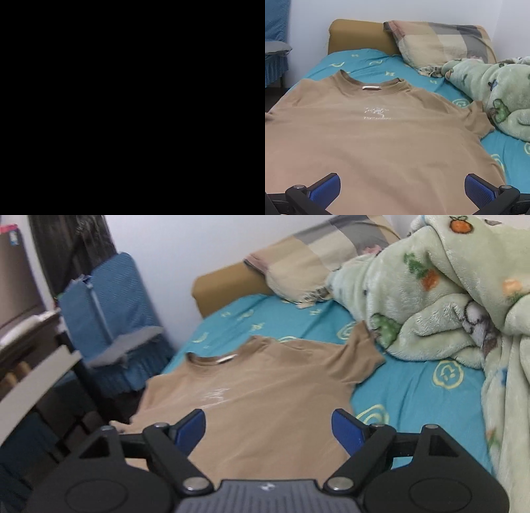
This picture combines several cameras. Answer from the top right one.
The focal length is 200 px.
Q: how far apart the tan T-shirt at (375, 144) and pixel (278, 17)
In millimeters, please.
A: 1206 millimeters
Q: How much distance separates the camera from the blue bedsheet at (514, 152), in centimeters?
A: 46.7 centimeters
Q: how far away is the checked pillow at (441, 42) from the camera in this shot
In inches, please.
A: 40.4 inches
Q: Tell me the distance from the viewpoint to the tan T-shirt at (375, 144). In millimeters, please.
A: 368 millimeters
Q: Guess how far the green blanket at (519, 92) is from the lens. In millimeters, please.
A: 524 millimeters
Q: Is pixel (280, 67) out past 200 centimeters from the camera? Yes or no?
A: no
